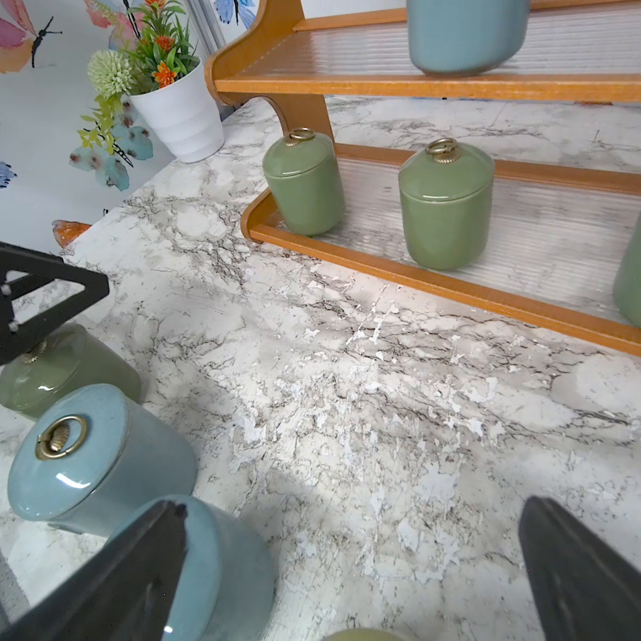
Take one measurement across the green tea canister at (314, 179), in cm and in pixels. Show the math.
Real size: about 7.1 cm
Edge pixels: (270, 189), (339, 174)
Apparent size = sqrt((339 - 270)^2 + (189 - 174)^2) = 71 px
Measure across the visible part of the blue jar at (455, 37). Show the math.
Real size: about 7.0 cm
Edge pixels: (408, 37), (524, 37)
Apparent size = 524 - 408 = 116 px
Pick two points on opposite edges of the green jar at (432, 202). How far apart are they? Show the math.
Real size: about 7.0 cm
Edge pixels: (400, 200), (490, 208)
Apparent size = sqrt((490 - 400)^2 + (208 - 200)^2) = 90 px
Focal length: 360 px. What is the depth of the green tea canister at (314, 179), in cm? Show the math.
Distance = focal length * real size / apparent size = 360 * 7.1 / 71 = 36.0 cm
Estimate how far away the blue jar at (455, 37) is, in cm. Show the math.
Distance = focal length * real size / apparent size = 360 * 7.0 / 116 = 21.7 cm
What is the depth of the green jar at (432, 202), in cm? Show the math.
Distance = focal length * real size / apparent size = 360 * 7.0 / 90 = 28.0 cm
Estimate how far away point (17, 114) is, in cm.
52.9
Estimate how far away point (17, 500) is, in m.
0.21
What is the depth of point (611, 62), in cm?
20.8
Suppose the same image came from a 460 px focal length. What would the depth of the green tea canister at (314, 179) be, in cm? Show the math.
Distance = focal length * real size / apparent size = 460 * 7.1 / 71 = 46.0 cm
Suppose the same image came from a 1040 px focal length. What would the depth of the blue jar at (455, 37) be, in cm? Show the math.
Distance = focal length * real size / apparent size = 1040 * 7.0 / 116 = 62.8 cm
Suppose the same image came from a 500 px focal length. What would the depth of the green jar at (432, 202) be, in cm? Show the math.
Distance = focal length * real size / apparent size = 500 * 7.0 / 90 = 38.9 cm
